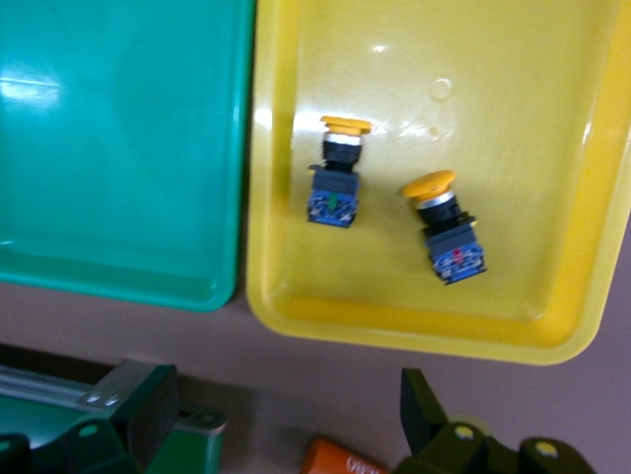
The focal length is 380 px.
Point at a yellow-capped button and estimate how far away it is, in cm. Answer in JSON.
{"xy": [432, 185], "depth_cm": 26.7}
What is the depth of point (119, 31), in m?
0.296
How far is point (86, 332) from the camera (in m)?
0.354
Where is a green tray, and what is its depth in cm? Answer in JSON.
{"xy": [123, 94], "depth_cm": 30.6}
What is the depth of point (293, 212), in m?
0.313
